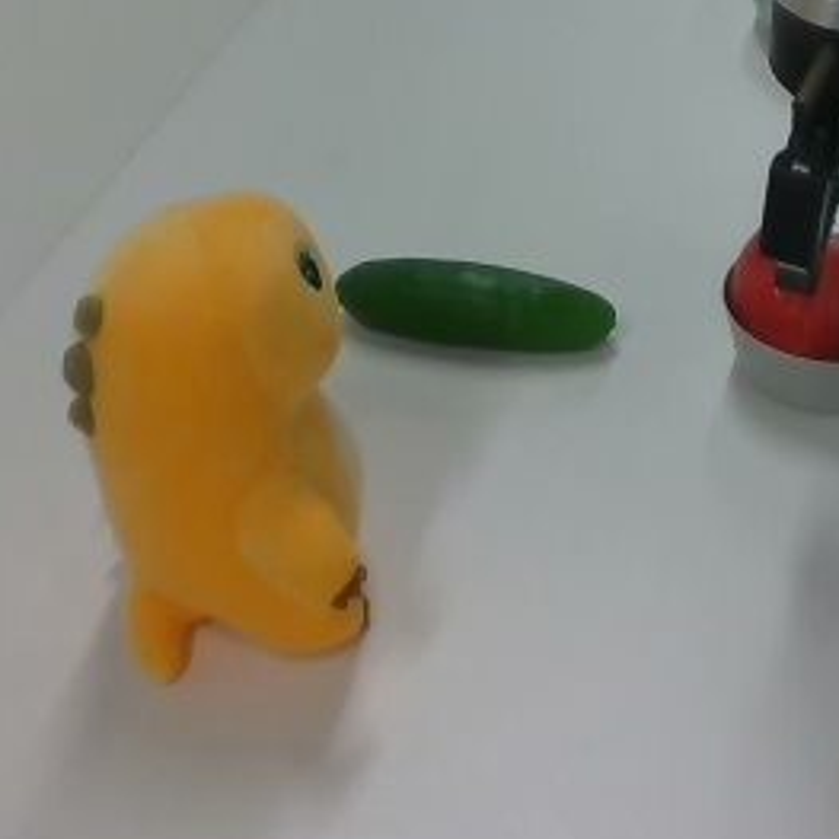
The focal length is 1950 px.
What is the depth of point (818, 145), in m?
0.904
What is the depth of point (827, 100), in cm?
89.2
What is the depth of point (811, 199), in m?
0.895
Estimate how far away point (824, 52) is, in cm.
87.5
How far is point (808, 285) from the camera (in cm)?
96.7
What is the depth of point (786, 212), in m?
0.906
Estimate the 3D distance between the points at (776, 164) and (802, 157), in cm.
1.2
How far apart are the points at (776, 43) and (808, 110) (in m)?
0.034
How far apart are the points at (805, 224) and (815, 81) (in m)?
0.068
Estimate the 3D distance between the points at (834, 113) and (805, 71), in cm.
2.5
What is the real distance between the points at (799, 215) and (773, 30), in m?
0.087
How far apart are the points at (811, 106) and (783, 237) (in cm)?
6.7
